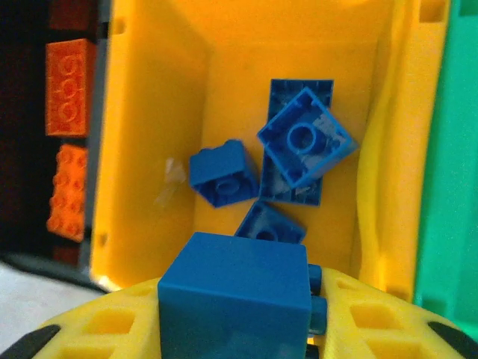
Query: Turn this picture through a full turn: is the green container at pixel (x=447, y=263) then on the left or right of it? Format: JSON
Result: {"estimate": "right"}
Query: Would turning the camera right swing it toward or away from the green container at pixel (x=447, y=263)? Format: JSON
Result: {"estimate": "toward"}
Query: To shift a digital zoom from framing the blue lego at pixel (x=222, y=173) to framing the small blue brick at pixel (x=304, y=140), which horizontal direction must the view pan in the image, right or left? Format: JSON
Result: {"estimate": "right"}
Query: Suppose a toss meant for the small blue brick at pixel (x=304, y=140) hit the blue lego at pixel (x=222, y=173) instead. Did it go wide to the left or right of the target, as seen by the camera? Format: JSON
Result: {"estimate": "left"}
